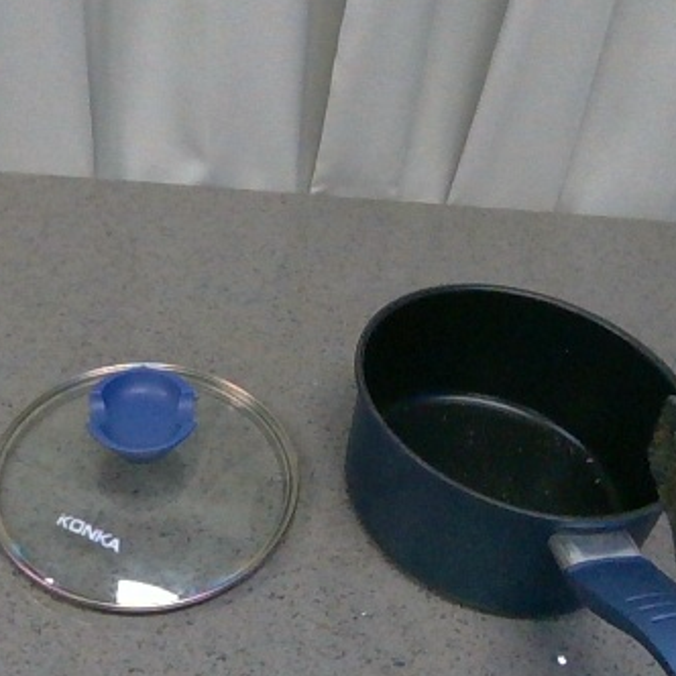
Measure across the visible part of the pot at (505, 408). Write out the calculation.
Physical span ≈ 15.3 cm
Edge pixels: (510, 616), (655, 356)
Span in pixels = √((655 − 510)² + (616 − 356)²) = 298 px
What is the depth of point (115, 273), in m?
0.61
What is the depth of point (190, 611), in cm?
38.4
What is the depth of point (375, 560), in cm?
41.3
